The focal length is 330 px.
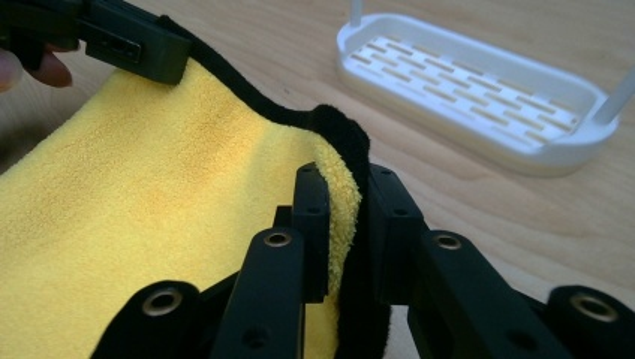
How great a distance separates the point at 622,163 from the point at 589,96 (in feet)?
0.132

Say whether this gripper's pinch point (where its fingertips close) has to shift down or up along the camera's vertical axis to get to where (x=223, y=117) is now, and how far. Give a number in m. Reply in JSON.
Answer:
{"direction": "up", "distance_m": 0.036}

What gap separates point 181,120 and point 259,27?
0.167 m

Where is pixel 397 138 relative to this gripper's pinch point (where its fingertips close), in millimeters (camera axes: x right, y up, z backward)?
(39, 31, -80)

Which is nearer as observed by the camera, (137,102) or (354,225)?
(354,225)

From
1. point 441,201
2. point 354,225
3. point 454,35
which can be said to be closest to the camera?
point 354,225

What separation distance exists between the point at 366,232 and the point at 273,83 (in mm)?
173

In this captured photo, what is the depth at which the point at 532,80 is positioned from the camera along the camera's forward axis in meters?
0.194

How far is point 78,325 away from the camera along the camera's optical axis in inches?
4.08

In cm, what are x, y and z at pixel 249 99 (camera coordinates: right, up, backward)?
(-3.2, 3.8, -15.7)

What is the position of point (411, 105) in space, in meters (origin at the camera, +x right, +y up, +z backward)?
(0.056, 0.044, -0.194)

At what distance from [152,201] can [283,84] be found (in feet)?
0.417

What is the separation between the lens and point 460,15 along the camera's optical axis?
11.32 inches

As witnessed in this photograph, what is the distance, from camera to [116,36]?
0.138 m

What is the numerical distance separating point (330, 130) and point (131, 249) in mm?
95

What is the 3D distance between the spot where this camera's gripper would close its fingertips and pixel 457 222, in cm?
7.4

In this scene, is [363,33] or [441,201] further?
[363,33]

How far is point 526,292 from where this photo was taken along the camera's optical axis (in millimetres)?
133

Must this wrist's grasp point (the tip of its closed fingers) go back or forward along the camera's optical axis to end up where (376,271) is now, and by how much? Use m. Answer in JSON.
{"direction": "back", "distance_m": 0.034}

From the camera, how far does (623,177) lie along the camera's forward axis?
169 mm

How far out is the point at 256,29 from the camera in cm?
28.4

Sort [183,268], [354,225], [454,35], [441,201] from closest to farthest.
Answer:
[354,225], [183,268], [441,201], [454,35]

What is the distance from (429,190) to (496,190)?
3.4 cm

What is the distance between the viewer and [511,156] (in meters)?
0.167

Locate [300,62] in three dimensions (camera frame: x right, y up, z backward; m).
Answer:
(-0.013, 0.090, -0.249)

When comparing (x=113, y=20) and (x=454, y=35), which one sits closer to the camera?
(x=113, y=20)

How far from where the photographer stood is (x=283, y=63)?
0.248 metres
